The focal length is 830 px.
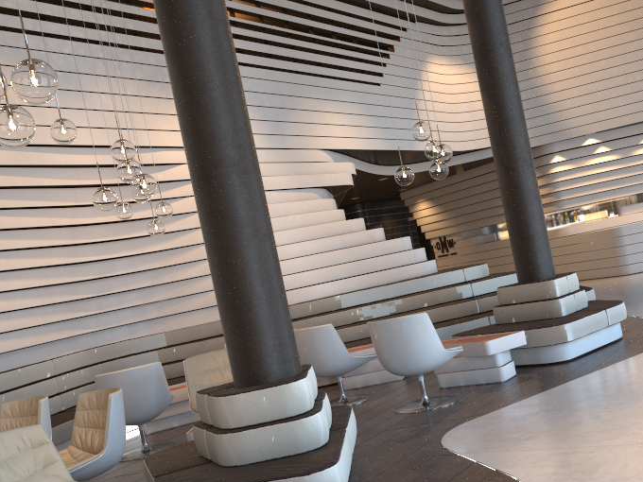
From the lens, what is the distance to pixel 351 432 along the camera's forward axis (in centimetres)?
472

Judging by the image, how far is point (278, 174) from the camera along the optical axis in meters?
10.8

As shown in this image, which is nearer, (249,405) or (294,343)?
(249,405)

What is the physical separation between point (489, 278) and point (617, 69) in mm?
7120

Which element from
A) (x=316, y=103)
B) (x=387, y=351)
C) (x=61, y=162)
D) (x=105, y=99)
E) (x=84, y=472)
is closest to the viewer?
(x=84, y=472)

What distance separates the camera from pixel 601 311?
7591mm

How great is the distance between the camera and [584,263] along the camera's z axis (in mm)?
16041

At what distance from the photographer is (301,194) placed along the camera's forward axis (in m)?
11.0

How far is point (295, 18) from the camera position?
11857 millimetres

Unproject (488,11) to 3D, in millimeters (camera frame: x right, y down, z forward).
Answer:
(1603, -2193, 8095)

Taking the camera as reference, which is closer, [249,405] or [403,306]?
[249,405]

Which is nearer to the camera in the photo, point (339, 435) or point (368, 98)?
point (339, 435)

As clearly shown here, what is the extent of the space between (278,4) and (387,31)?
3003mm

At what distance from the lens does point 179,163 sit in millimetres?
9401

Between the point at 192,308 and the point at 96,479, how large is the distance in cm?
324

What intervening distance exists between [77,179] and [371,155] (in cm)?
624

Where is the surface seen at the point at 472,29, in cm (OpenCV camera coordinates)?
(147, -205, 820)

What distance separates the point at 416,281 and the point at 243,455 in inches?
238

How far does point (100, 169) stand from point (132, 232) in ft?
2.65

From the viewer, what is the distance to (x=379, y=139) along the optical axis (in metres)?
13.1

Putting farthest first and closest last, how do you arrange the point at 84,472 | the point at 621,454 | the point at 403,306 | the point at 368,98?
the point at 368,98, the point at 403,306, the point at 84,472, the point at 621,454

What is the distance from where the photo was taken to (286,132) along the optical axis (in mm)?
11065

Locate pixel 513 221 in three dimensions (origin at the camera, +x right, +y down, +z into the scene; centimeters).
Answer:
(188, -19, 810)
